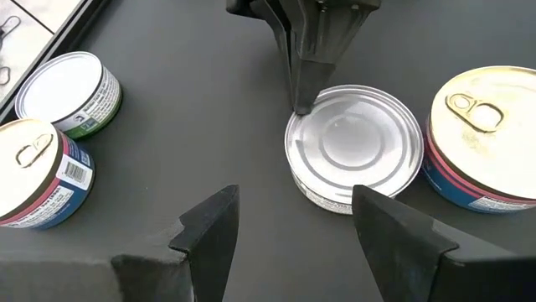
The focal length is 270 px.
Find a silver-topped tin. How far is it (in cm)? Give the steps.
Location: (354, 143)
Edge pixels: (291, 169), (415, 121)
Size in the image = √((415 - 291)² + (169 - 121)²) = 133 px
Real size ≈ 8.5 cm
Depth = focal length · real size / size in the image = 270 · 8.5 / 133 = 17.3 cm
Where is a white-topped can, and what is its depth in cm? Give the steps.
Location: (69, 93)
Edge pixels: (30, 76), (118, 109)
Size in the image = √((118 - 30)² + (109 - 76)²) = 94 px
Real size ≈ 9.1 cm
Depth = focal length · real size / size in the image = 270 · 9.1 / 94 = 26.1 cm
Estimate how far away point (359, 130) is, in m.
0.178
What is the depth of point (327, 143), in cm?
17.9
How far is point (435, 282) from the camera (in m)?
0.060
